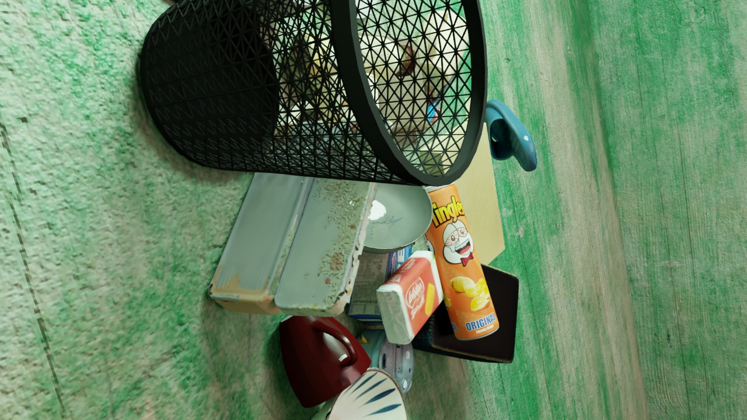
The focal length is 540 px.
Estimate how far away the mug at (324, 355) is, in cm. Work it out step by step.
Edge pixels: (282, 361), (370, 361)
Real size ≈ 9.3 cm
Apparent size = 370 - 282 = 88 px
Depth = focal length * real size / apparent size = 540 * 9.3 / 88 = 57.1 cm
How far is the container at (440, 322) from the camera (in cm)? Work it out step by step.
Edge pixels: (412, 341), (515, 341)
Real size ≈ 15.9 cm
Apparent size = 515 - 412 = 103 px
Depth = focal length * real size / apparent size = 540 * 15.9 / 103 = 83.4 cm
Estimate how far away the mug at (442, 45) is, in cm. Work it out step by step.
Edge pixels: (454, 12), (427, 73)
Real size ≈ 11.1 cm
Apparent size = sqrt((454 - 427)^2 + (73 - 12)^2) = 67 px
Depth = focal length * real size / apparent size = 540 * 11.1 / 67 = 89.5 cm
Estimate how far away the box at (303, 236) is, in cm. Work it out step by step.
Edge pixels: (210, 296), (377, 185)
Real size ≈ 19.9 cm
Apparent size = sqrt((377 - 210)^2 + (296 - 185)^2) = 201 px
Depth = focal length * real size / apparent size = 540 * 19.9 / 201 = 53.5 cm
